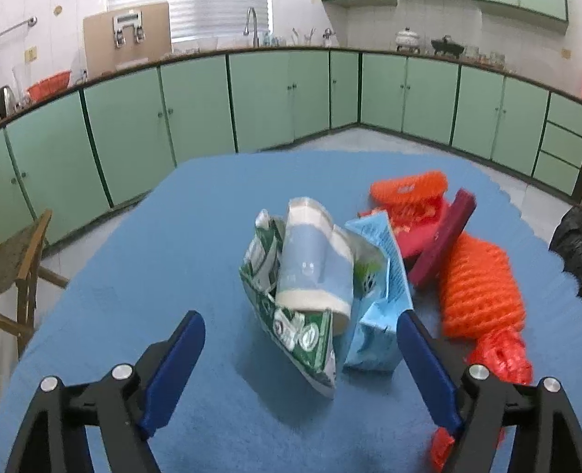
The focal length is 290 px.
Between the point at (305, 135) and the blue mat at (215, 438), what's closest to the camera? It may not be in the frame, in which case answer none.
Of the point at (305, 135) and the blue mat at (215, 438), the lower depth value goes to the blue mat at (215, 438).
